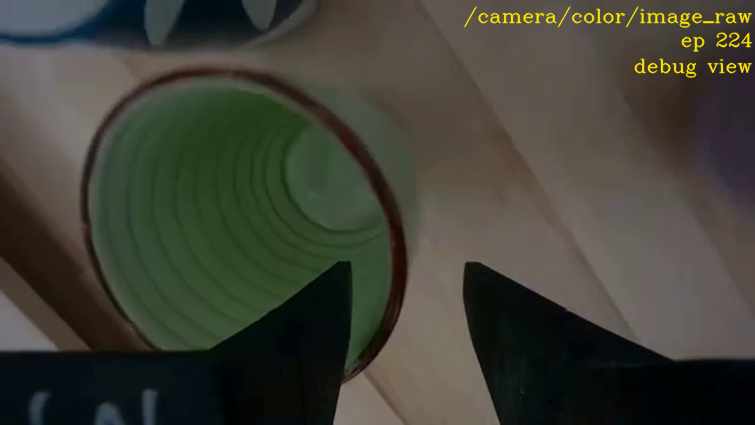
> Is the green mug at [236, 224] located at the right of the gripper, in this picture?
no
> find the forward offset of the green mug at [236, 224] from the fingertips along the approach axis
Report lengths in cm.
4.2 cm or so.
